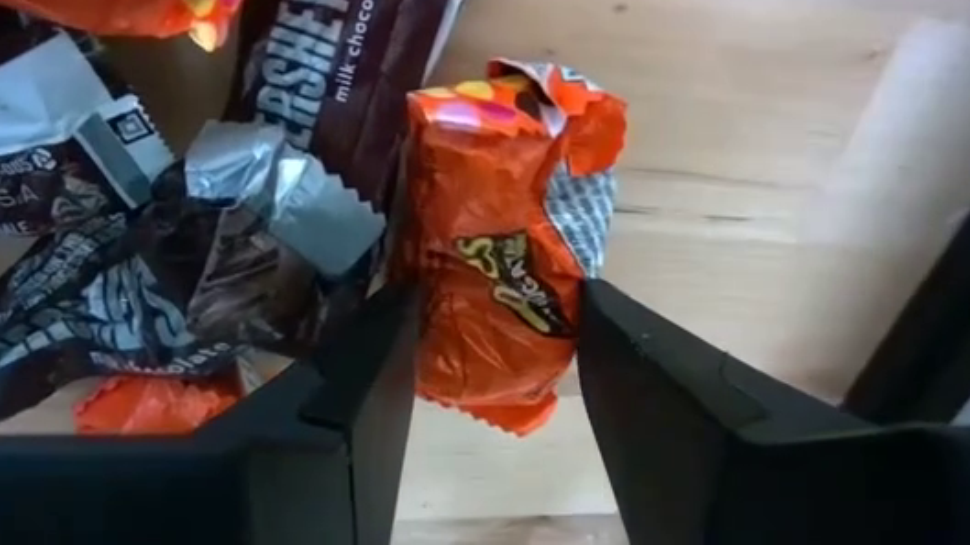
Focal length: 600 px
Need depth of the black frame rail from the camera. Measure in cm.
Answer:
12.9
What does the arm have to do, in the gripper's frame, to bring its fingertips to the orange-wrapped candy at (x=501, y=281) in cm?
Answer:
0.3 left, 1.2 up, 1.2 back
Determine whether the brown bar is within 4 cm of the end-effector fingertips. (Y/N)
Answer:
N.
Where does the orange candy at (x=437, y=342) sit, left or right, with respect to the gripper?
Answer:
left
How far do the fingertips need to slide left or right to match up with the black frame rail in cm?
Answer:
10.2 right
